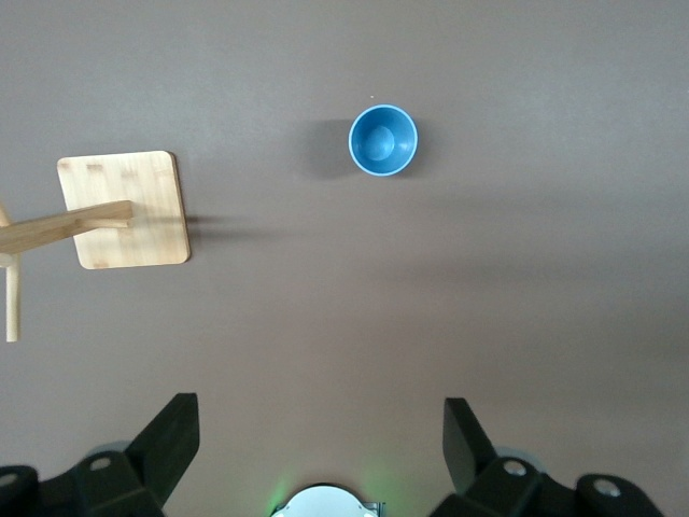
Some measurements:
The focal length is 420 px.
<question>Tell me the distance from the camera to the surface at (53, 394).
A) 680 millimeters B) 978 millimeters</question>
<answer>A)</answer>
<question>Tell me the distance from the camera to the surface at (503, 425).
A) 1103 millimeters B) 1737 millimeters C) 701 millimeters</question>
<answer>C)</answer>
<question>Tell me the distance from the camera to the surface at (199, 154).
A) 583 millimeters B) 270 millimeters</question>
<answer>A)</answer>
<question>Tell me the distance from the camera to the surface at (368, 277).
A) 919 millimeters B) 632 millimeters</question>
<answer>B)</answer>
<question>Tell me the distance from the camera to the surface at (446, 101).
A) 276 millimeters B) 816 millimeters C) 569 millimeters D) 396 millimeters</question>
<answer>C)</answer>
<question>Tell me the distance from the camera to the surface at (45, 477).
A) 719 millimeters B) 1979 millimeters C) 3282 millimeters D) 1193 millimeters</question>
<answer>A)</answer>
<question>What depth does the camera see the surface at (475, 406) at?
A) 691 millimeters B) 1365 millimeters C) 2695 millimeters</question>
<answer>A)</answer>
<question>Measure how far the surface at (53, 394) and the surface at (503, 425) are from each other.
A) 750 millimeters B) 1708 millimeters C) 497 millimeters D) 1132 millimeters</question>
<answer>A)</answer>
